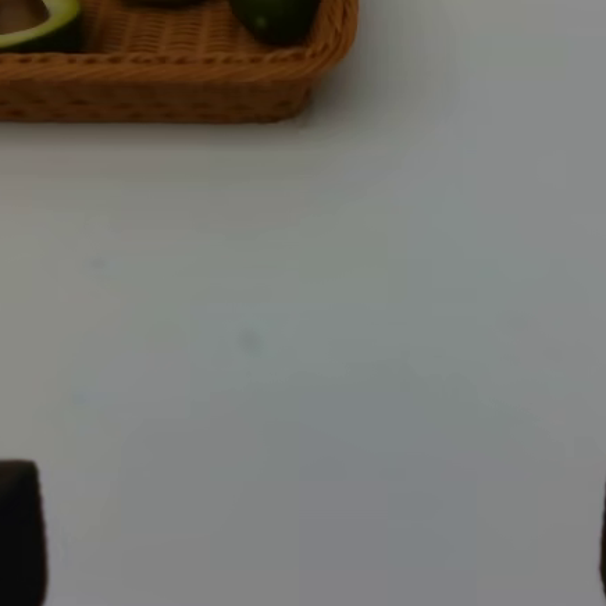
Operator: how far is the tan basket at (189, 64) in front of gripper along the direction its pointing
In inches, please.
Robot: 14.4 inches
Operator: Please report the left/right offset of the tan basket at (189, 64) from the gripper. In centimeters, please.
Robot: Left 6.1 centimeters
